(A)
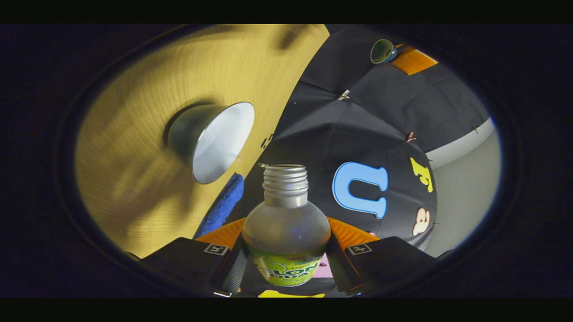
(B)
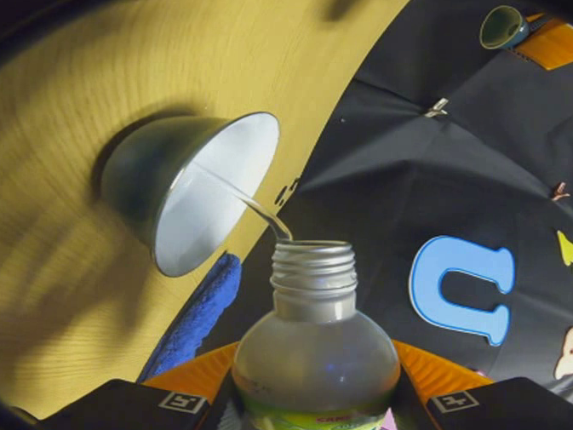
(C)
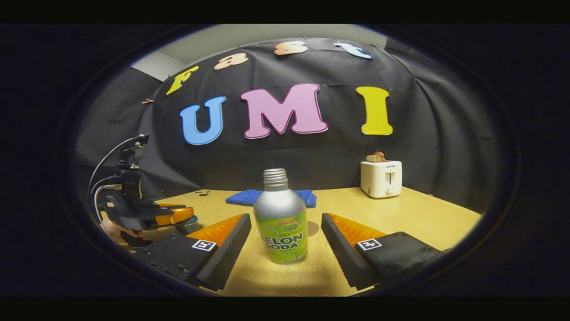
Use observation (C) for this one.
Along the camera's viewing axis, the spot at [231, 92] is 58 cm out.
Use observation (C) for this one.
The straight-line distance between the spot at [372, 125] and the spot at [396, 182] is 33 cm.
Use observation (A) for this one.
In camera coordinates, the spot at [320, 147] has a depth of 64 cm.
